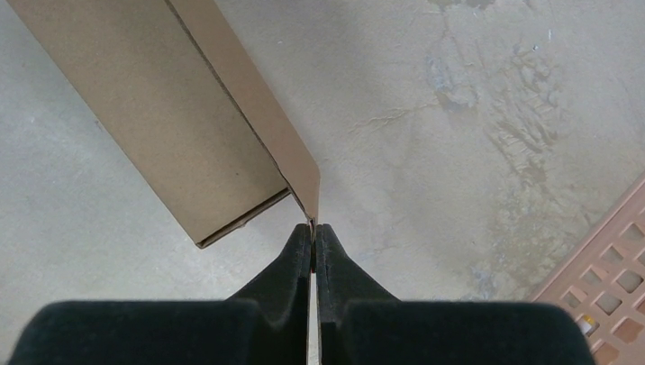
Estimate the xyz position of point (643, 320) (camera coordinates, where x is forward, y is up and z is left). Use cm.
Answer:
(23.4, -8.3, -19.3)

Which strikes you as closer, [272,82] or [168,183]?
[168,183]

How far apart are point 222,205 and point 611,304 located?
26.2cm

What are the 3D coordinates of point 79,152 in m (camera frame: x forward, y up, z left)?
(0.232, 0.018, 0.146)

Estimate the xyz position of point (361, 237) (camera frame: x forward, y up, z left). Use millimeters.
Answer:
(271, -38, -27)

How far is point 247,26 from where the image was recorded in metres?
0.233

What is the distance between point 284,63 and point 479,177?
0.507ft

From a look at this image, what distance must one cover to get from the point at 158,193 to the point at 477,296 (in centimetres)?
24.6

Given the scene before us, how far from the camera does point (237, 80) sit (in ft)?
0.497

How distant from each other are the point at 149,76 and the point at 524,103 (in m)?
0.240

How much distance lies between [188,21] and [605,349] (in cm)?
29.4

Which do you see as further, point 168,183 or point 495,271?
point 495,271

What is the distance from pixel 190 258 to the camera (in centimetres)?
25.5

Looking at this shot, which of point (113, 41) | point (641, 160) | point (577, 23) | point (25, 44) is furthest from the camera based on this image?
point (641, 160)

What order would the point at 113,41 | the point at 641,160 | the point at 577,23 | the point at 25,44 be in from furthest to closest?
1. the point at 641,160
2. the point at 577,23
3. the point at 25,44
4. the point at 113,41

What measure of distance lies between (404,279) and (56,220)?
9.17 inches

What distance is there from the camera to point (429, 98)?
259 mm

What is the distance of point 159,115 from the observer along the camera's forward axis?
0.479 ft

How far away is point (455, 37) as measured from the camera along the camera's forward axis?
10.00 inches

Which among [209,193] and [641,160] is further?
[641,160]

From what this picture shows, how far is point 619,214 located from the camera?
0.958ft

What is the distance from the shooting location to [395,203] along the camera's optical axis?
270 mm

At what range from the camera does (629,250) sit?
27.0 centimetres
